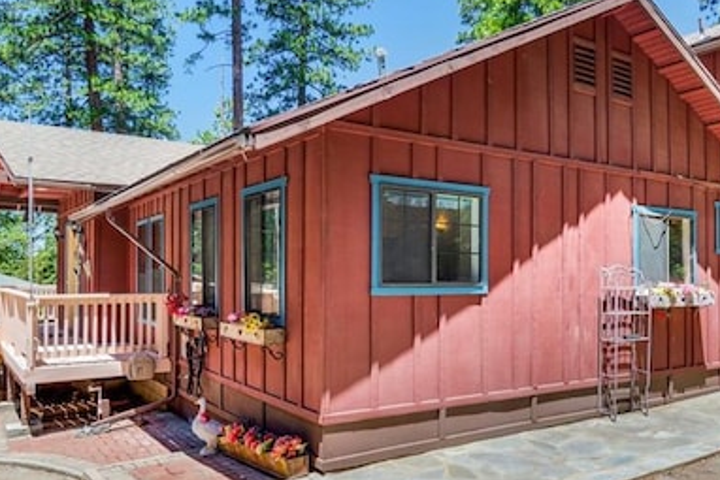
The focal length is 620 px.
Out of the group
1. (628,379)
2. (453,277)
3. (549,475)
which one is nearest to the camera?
(549,475)

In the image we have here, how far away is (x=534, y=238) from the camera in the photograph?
21.1 feet

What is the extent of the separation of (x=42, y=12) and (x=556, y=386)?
64.8 ft

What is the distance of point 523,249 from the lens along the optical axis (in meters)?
6.33

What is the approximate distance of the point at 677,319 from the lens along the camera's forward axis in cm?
770

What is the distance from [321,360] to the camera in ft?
16.8

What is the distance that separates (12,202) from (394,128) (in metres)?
11.1

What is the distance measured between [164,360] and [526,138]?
525 centimetres

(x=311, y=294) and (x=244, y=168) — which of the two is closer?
(x=311, y=294)

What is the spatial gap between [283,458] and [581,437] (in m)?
3.07

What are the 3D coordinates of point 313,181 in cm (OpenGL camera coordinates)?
(-38, 48, -535)

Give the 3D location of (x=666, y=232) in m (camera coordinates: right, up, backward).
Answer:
(3.96, 0.10, -7.68)

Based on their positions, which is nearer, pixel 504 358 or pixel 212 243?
pixel 504 358

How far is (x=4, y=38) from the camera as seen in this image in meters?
20.3

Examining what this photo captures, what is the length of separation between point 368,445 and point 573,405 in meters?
2.70

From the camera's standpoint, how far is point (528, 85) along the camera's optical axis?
6.59 meters

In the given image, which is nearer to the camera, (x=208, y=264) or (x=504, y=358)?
(x=504, y=358)

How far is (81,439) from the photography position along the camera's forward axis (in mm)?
7432

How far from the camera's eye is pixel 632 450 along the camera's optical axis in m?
5.57

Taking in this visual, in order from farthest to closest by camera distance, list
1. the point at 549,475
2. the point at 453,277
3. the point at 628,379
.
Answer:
the point at 628,379 → the point at 453,277 → the point at 549,475

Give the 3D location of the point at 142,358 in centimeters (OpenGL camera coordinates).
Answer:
(-270, -150, -788)

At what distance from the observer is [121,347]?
27.8 ft

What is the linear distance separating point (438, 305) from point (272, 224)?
1788mm
